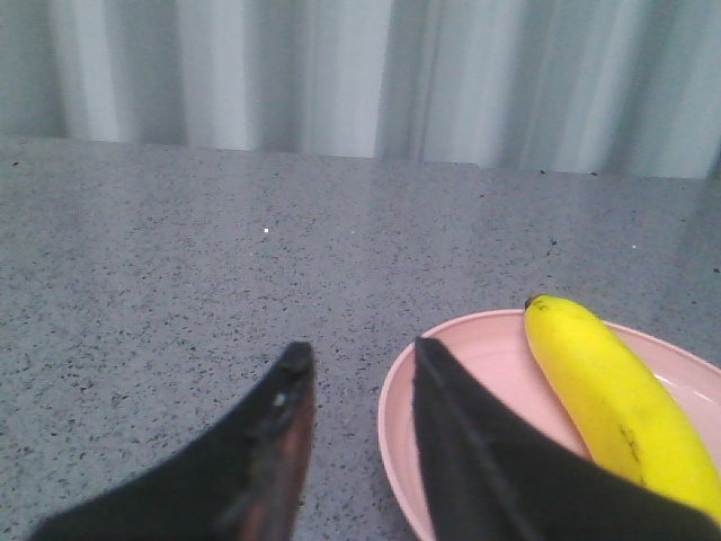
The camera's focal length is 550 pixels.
Q1. between point <692, 96> and point <183, 352> which is further from camera
A1. Point <692, 96>.

Q2. between point <370, 19> and point <599, 433> which is further from camera
A2. Point <370, 19>.

Q3. between point <368, 161> and point <647, 231> which is further from camera
A3. Point <368, 161>.

Q4. How far off is point <326, 179> from whoever took this picture? A rough figure will do.
A4. About 23 inches.

Q5. How far is it from point <647, 231> over to point <692, 96>? A rough figure will do.
A5. About 9 inches.

